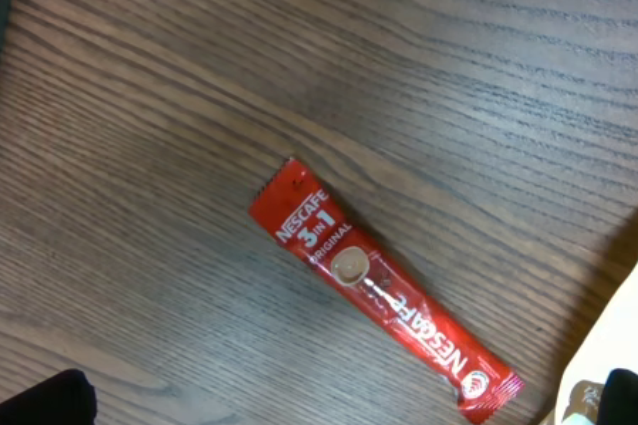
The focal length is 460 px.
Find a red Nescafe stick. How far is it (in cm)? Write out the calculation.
Pixel: (296, 212)
Edges: (269, 182), (498, 409)
Size in pixels = √((498 − 269)² + (409 − 182)²) = 322 px
True size ≈ 15.6 cm
Distance from the camera = focal length × true size ÷ size in pixels = 460 × 15.6 ÷ 322 = 22.3 cm
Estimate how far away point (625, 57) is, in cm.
18.7
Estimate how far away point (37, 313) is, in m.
0.247
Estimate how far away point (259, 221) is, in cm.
21.3
